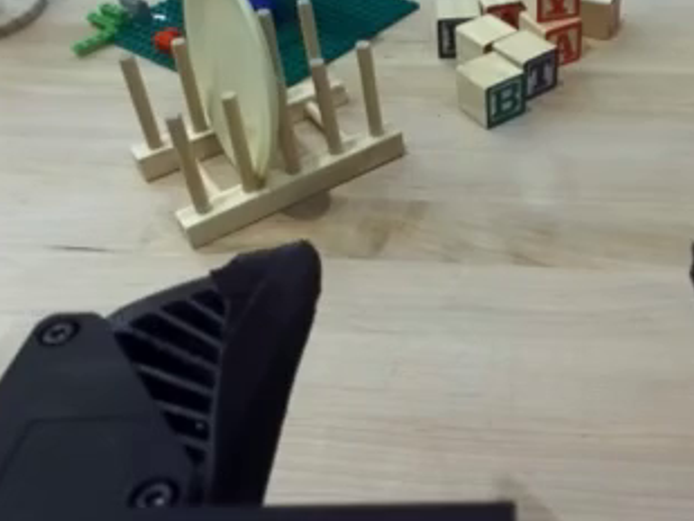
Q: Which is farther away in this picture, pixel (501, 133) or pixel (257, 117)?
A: pixel (501, 133)
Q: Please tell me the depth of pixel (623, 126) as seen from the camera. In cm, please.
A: around 46.5 centimeters
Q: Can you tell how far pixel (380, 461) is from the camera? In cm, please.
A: around 33.1 centimeters
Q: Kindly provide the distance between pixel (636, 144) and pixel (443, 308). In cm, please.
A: around 16.5 centimeters
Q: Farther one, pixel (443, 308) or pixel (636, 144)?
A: pixel (636, 144)
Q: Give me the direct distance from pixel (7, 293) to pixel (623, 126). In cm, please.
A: around 33.5 centimeters
